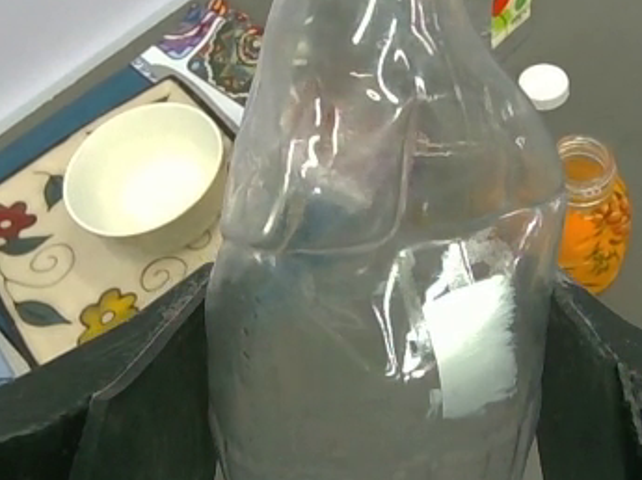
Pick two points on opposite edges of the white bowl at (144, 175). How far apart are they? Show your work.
True size ≈ 9.6 cm
Edges: (137, 234), (151, 104)
Size in pixels = √((151 − 137)² + (234 − 104)²) = 131 px
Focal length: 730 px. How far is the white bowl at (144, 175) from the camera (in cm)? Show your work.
Distance from the camera = focal length × true size ÷ size in pixels = 730 × 9.6 ÷ 131 = 53.5 cm
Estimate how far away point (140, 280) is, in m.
0.529
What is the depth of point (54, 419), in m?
0.073
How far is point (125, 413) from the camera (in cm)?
8.7
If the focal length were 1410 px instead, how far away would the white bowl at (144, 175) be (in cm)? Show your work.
Distance from the camera = focal length × true size ÷ size in pixels = 1410 × 9.6 ÷ 131 = 103.3 cm
